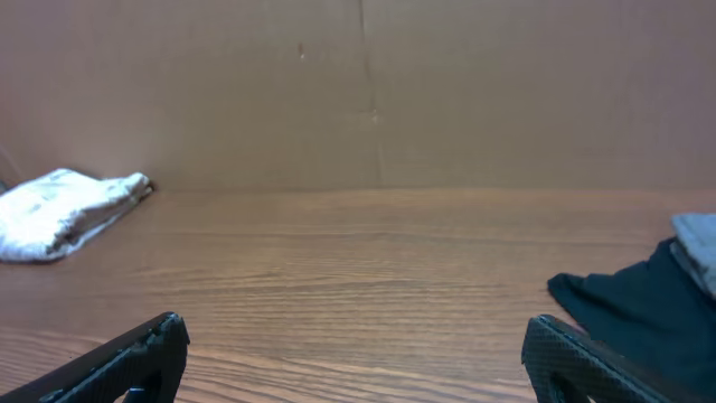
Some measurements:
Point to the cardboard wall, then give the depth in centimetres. column 358, row 91, 57.2 cm
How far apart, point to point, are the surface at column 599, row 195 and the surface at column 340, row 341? My estimate is 44.9 cm.
